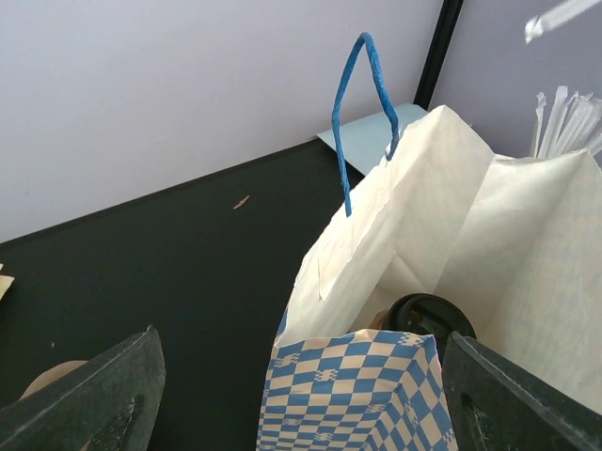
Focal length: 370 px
Operator: State whether the lidded cup at (430, 318) appears left or right of the gripper.
Robot: right
Operator: Distance from the jaw tips to the lidded cup at (430, 318) along the approach axis?
Robot: 212 mm
